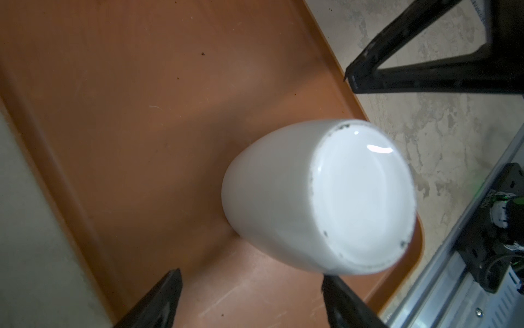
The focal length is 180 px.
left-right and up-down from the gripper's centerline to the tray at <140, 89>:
3.4 inches to the left; 2.7 inches up
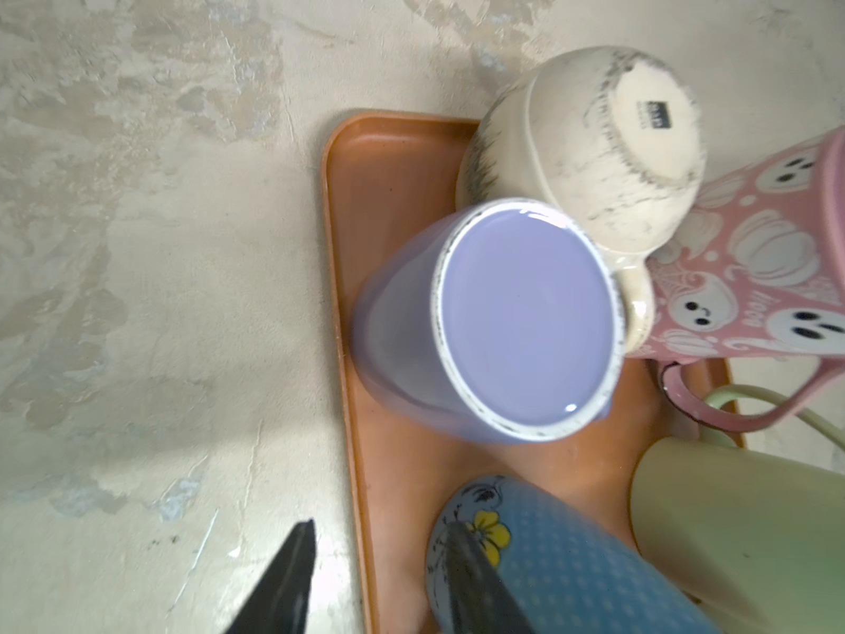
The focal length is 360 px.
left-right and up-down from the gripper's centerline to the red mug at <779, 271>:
6.1 inches to the right; 1.5 inches up
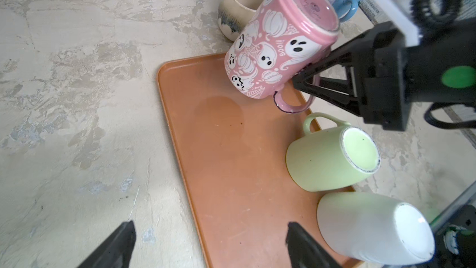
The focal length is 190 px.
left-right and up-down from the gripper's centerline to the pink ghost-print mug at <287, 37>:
3.1 inches to the right; 2.4 inches up
